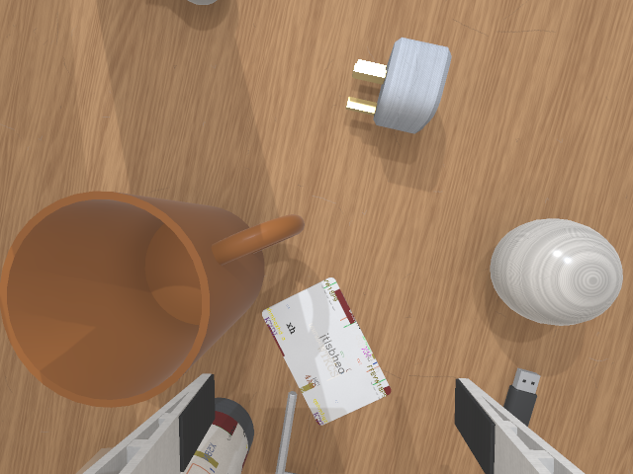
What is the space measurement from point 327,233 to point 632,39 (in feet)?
0.71

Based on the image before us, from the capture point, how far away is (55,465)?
0.727ft

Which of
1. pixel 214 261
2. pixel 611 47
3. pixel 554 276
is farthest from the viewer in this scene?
pixel 611 47

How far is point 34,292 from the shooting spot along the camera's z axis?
131 mm

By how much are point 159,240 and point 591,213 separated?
0.898 feet

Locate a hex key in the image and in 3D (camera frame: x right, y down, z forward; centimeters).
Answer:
(286, 434), at (-2.0, 12.9, 20.6)

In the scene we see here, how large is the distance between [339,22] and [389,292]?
0.17m

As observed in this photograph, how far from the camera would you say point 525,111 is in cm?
19.5

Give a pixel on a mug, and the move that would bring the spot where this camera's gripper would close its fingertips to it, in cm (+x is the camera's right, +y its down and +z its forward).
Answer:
(129, 290), offset (-11.8, -2.7, 7.3)

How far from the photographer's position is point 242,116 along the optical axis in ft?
0.67

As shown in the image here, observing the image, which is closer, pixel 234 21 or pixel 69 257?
pixel 69 257

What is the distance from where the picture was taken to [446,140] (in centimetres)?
19.8

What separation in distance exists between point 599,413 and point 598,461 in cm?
3.2

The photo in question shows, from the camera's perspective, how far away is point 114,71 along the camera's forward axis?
0.21 metres

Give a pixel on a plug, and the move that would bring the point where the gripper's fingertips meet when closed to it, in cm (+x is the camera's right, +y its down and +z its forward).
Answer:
(522, 395), offset (12.1, 3.9, 7.9)

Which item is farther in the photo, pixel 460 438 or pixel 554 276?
pixel 460 438

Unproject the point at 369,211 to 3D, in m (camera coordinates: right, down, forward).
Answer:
(0.034, -0.016, 0.202)

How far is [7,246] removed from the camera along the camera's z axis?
8.54 inches

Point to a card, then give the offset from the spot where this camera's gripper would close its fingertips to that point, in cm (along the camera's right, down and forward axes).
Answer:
[326, 352], offset (0.1, 1.6, 9.1)

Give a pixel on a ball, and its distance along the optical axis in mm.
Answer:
(556, 272), 146 mm

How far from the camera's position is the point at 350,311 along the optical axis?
0.672ft

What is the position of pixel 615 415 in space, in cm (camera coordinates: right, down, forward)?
(18.9, 11.3, 19.9)
